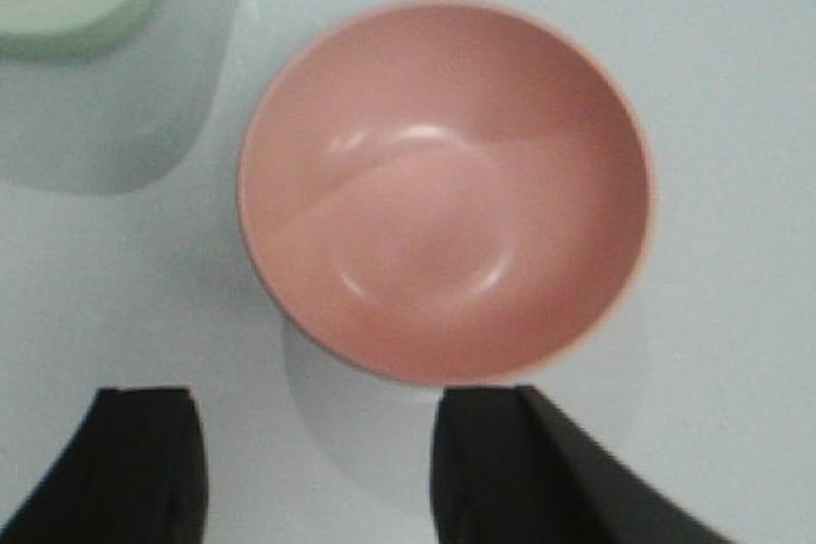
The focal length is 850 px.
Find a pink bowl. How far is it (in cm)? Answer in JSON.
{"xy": [447, 182], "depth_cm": 32.1}
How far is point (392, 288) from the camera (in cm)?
31.7
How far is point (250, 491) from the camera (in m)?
0.314
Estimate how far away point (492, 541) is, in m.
0.082
